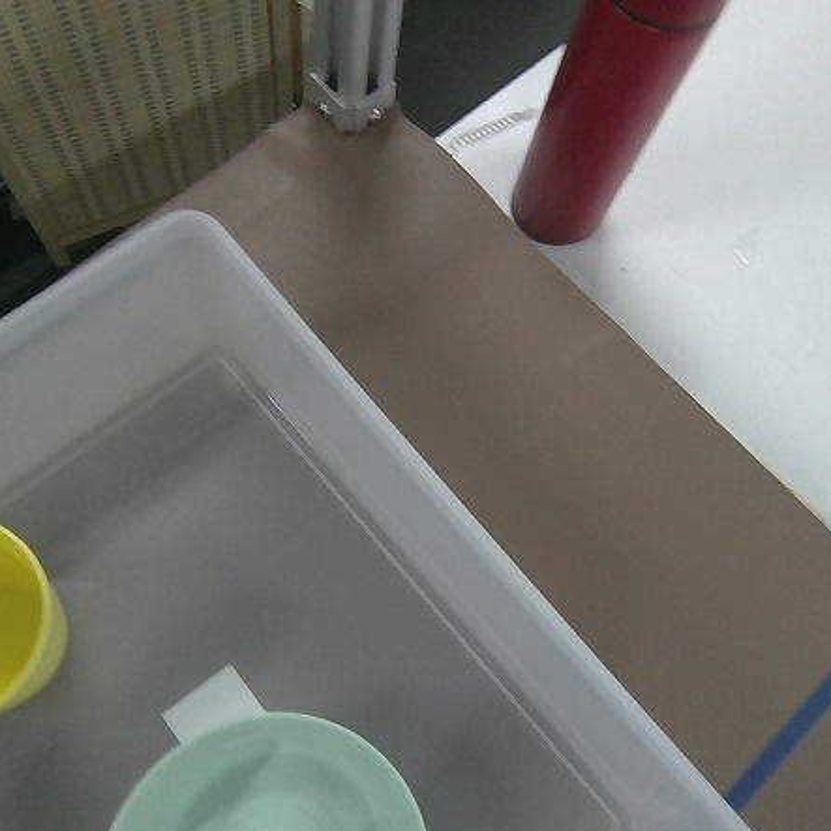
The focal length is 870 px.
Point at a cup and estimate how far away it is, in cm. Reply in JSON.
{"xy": [280, 805], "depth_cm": 36.6}
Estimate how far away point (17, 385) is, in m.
0.336
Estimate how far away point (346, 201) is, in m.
0.448
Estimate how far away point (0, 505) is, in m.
0.385
